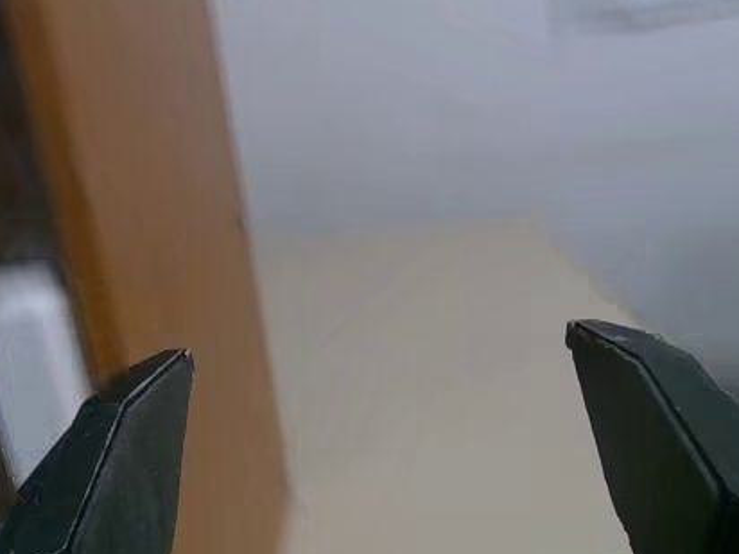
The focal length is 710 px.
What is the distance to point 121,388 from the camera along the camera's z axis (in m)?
0.090

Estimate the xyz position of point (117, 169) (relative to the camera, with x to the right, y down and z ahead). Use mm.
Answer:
(-64, -27, 172)

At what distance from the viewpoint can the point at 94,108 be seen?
0.163 metres

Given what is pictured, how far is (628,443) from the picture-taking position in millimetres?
89

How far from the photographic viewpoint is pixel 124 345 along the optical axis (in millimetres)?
168

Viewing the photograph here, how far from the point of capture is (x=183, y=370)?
0.352ft

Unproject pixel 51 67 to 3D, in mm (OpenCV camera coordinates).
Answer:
(-70, -46, 149)

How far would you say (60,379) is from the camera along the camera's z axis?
0.159 meters

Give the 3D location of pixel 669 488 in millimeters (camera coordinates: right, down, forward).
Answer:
(32, 23, 77)

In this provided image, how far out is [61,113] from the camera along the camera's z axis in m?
0.151

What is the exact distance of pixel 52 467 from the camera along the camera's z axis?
0.072 meters

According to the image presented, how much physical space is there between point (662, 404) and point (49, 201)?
0.135 meters

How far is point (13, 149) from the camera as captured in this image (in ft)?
0.501
